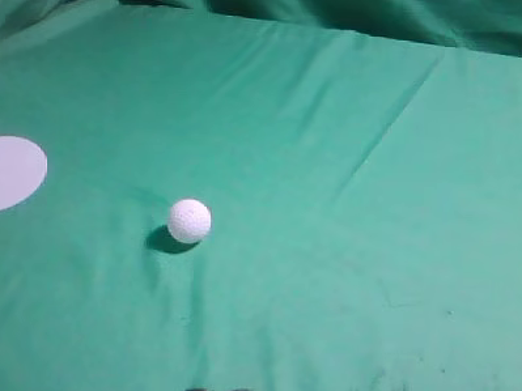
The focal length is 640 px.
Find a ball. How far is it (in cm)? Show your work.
Position in the image: (190, 217)
Edge pixels: (189, 199), (189, 243)
Size in pixels = 243 - 199 = 44 px
True size ≈ 4.0 cm
Distance = focal length · true size / size in pixels = 640 · 4.0 / 44 = 58.2 cm
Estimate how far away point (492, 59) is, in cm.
69.9
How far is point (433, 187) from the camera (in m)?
0.580
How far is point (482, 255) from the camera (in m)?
0.515
